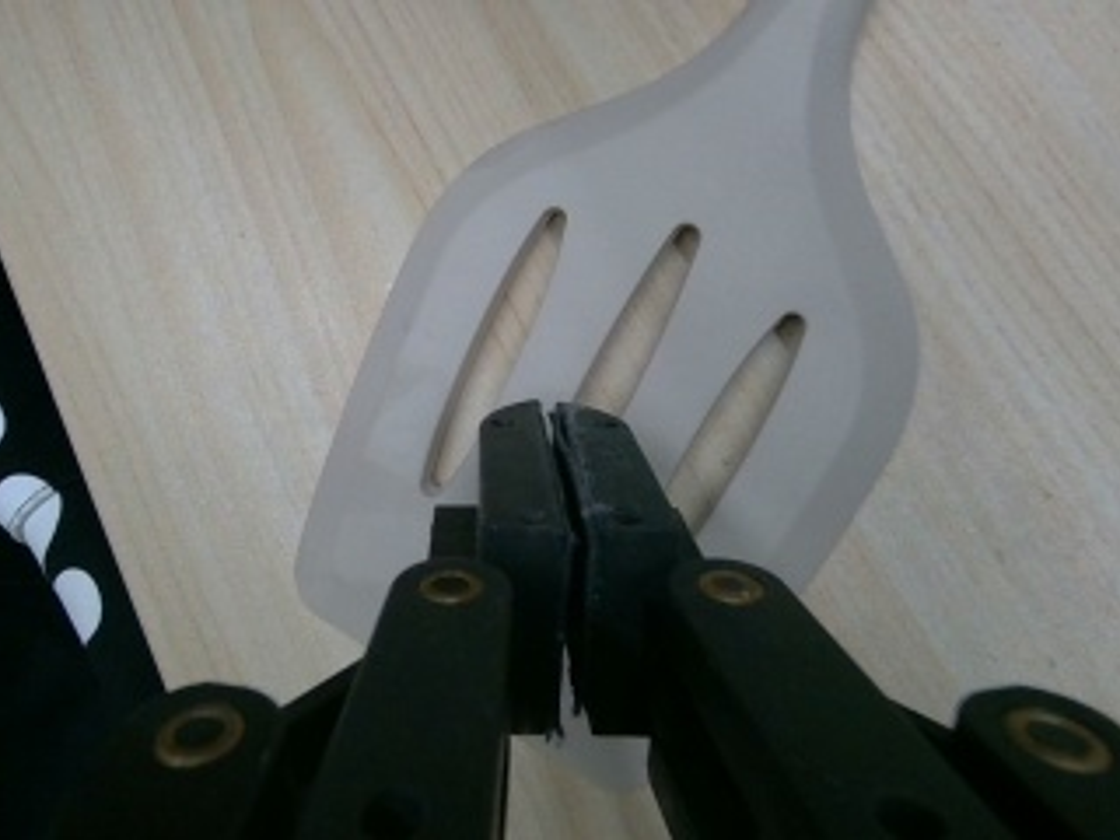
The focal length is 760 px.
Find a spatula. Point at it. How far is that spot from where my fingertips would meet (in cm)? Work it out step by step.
Where the fingertips would meet: pixel (541, 463), depth ≈ 11.2 cm
Spatula: pixel (649, 278), depth ≈ 11.8 cm
Ahead = object depth − fingertip depth = 11.8 − 11.2 = 0.6 cm
Right of the fingertips ≈ 1.7 cm
Down from the fingertips ≈ -2.8 cm
Distance = √(ahead² + right² + down²) = √(0.6² + 1.7² + (-2.8)²) = 3.3 cm
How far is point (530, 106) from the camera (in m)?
0.13
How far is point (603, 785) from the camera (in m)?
0.11
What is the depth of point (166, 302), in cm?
13.3
